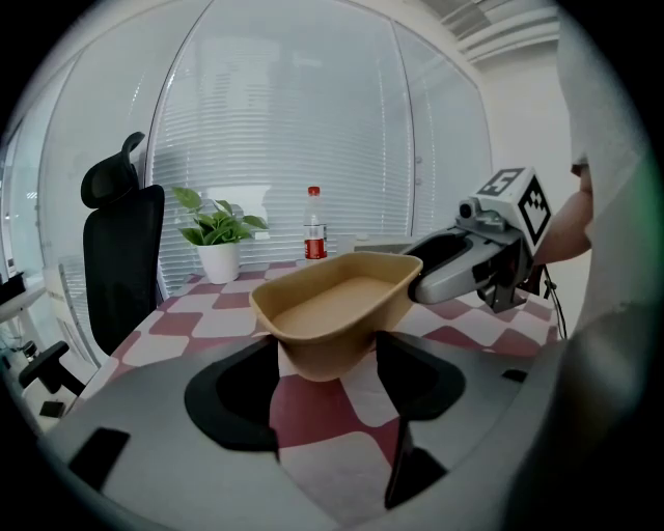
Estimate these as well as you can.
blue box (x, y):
not in the image
